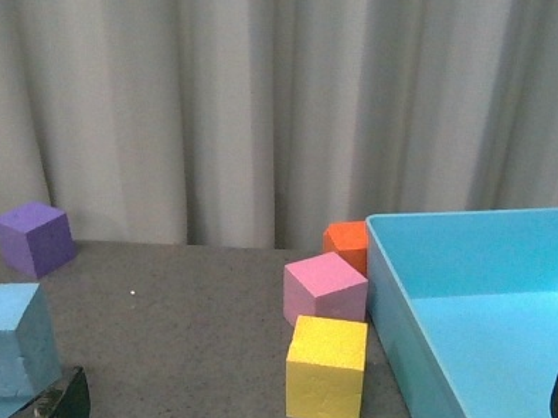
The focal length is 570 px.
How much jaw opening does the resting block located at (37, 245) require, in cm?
8.3cm.
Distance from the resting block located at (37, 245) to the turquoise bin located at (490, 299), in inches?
19.6in.
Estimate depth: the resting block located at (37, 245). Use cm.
62.9cm.
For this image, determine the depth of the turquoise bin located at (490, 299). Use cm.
59.7cm.
